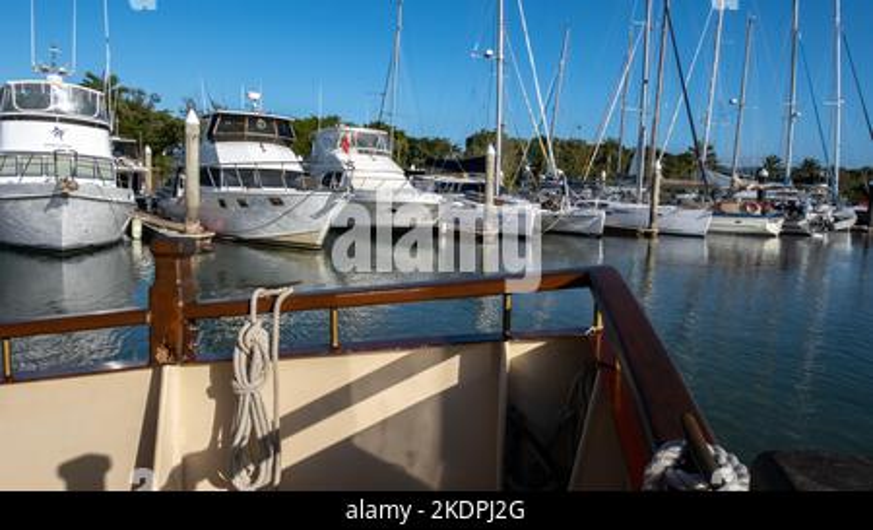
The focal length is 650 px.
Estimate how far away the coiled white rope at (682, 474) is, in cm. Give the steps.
Endpoints: (644, 471), (750, 472)
Actual size ≈ 23.3 cm
Size in the image = √((750 - 644)² + (472 - 471)²) = 106 px
Depth = focal length × actual size / size in the image = 650 × 23.3 / 106 = 142.9 cm
